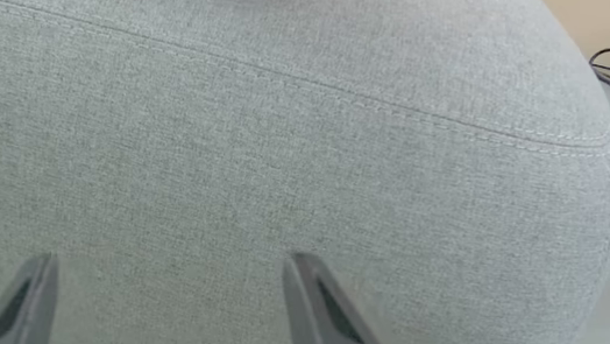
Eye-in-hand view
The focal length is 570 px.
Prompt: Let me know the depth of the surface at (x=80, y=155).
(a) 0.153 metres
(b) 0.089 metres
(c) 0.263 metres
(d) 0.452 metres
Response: c

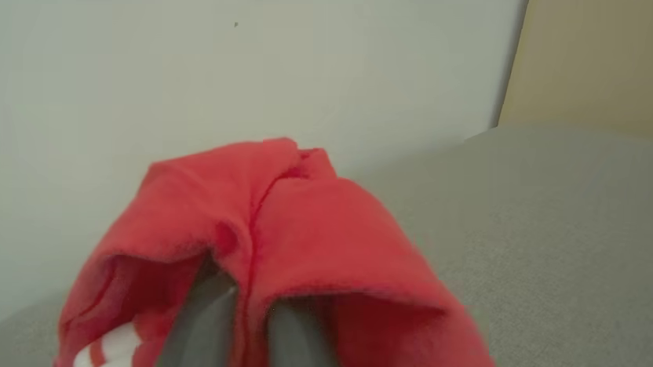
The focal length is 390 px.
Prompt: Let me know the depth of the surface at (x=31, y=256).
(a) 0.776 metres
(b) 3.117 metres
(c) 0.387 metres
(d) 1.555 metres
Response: c

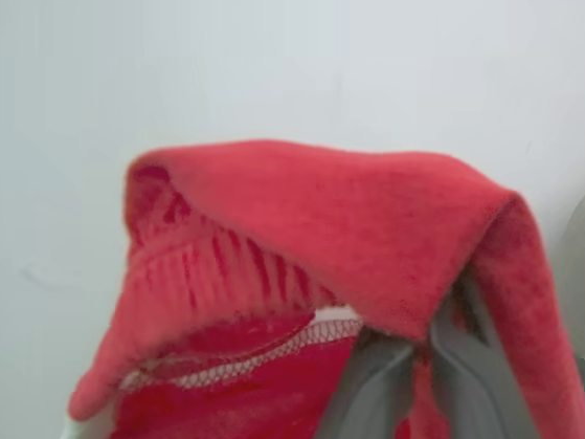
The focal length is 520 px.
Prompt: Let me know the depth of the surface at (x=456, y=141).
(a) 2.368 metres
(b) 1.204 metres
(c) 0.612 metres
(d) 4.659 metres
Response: c

